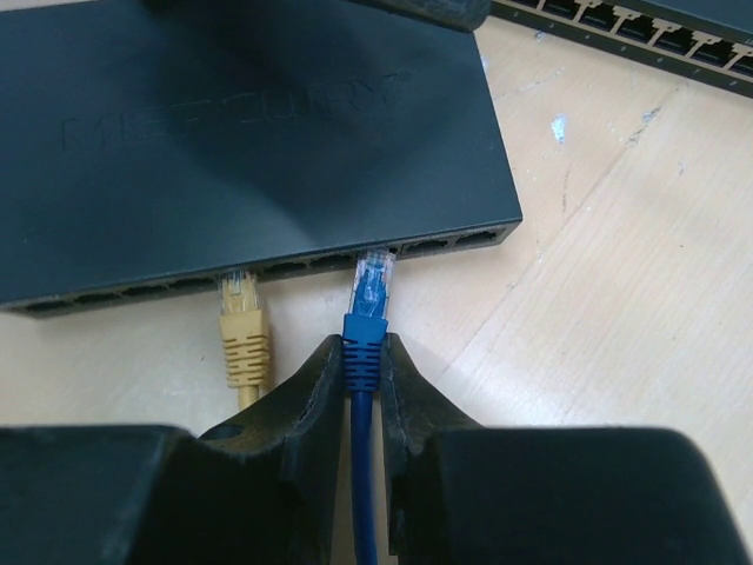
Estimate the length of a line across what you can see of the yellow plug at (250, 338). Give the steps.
Actual size: about 1.3 cm
Edge pixels: (222, 342), (268, 337)
Apparent size = sqrt((268 - 222)^2 + (342 - 337)^2) = 46 px
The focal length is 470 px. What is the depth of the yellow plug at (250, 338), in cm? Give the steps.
Distance from the camera = focal length * actual size / apparent size = 470 * 1.3 / 46 = 13.3 cm
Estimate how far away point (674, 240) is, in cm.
16.2
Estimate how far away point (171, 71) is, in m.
0.149
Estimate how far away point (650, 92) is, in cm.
17.5
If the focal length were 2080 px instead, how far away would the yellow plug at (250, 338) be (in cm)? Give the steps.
Distance from the camera = focal length * actual size / apparent size = 2080 * 1.3 / 46 = 58.8 cm
